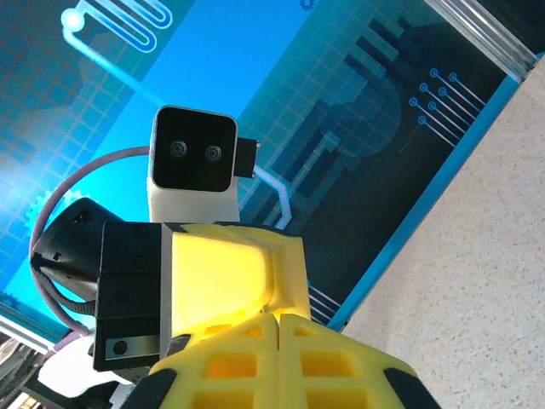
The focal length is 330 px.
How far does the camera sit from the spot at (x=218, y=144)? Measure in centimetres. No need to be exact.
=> 18 centimetres
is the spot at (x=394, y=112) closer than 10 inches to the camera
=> no
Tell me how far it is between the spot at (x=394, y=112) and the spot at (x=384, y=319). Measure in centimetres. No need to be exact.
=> 42 centimetres
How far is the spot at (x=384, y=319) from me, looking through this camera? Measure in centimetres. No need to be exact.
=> 57 centimetres
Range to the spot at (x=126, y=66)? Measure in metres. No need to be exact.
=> 0.64 metres
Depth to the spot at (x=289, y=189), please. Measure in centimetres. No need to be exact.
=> 70 centimetres
